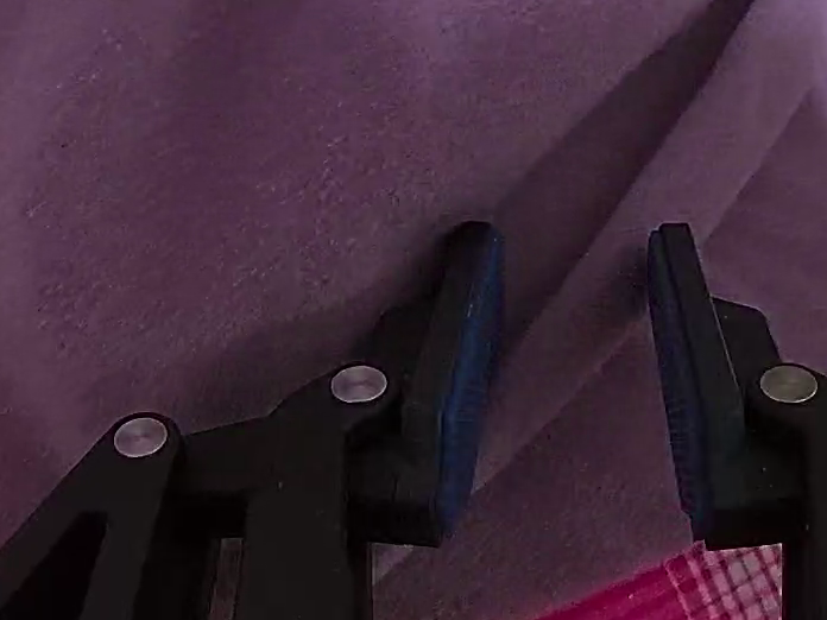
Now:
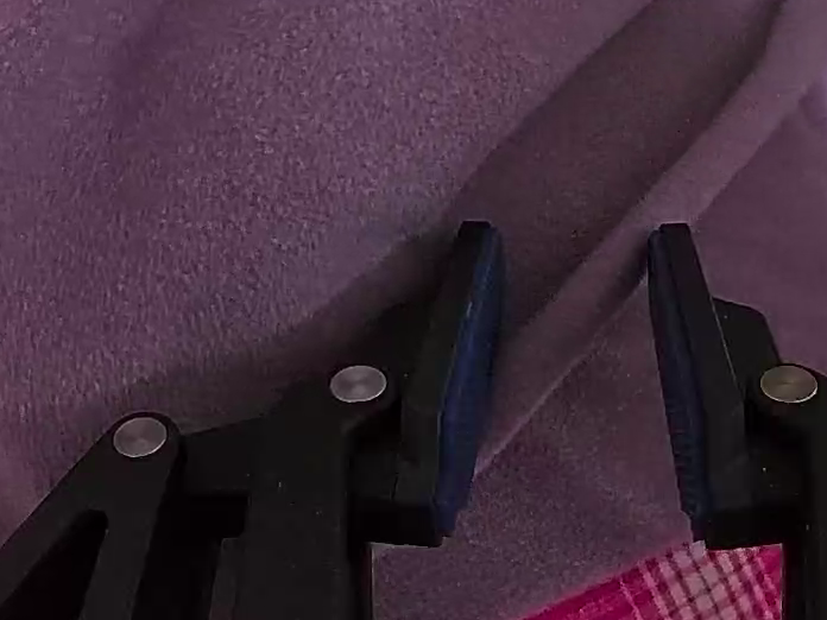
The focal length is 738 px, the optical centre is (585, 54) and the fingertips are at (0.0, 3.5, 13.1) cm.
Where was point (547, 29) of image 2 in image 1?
[596, 43]
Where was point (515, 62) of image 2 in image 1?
[566, 74]
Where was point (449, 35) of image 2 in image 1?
[506, 49]
